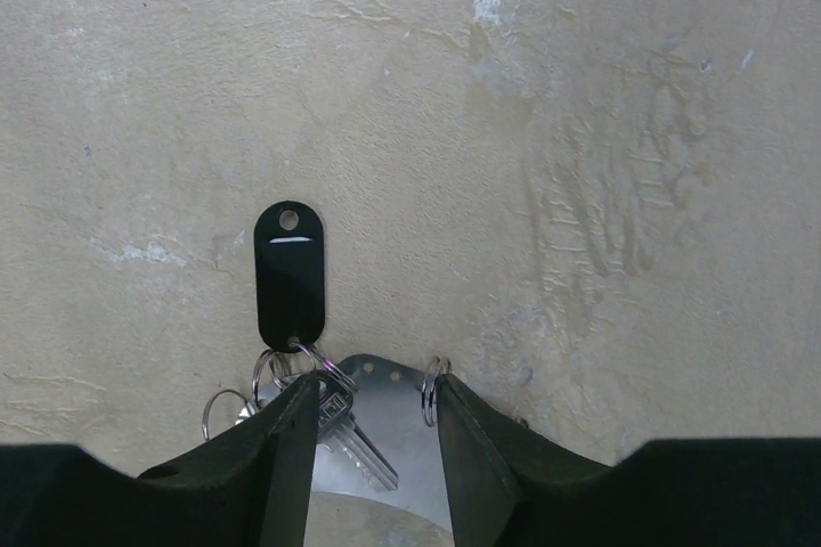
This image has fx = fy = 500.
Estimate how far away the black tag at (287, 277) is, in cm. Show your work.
True span ≈ 2.2 cm
Opposite edges: (257, 278), (324, 276)
Span in the image = √((324 − 257)² + (278 − 276)²) = 67 px
Depth = focal length × true span ÷ span in the image = 500 × 2.2 ÷ 67 = 16.4 cm
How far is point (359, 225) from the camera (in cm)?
16.0
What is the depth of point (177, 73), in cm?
14.7
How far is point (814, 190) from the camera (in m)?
0.16
